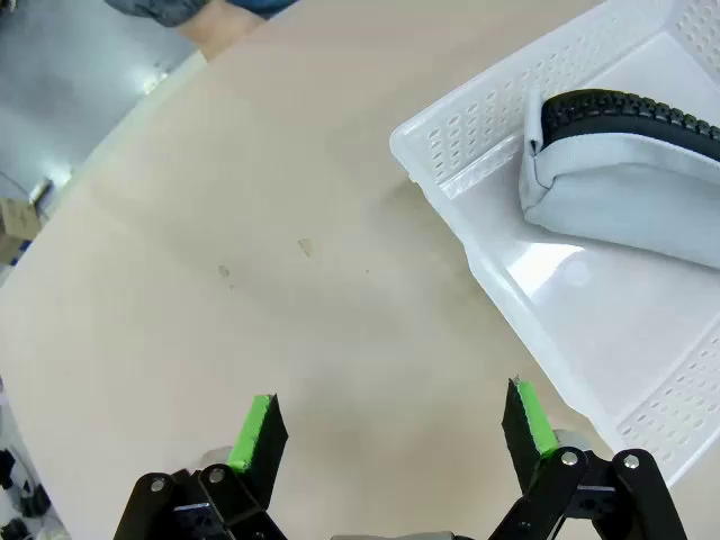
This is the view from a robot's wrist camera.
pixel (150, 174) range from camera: 28 cm
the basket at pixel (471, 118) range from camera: 20 cm
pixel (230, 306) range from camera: 26 cm
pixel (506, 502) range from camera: 22 cm
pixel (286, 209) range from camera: 26 cm
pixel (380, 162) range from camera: 26 cm
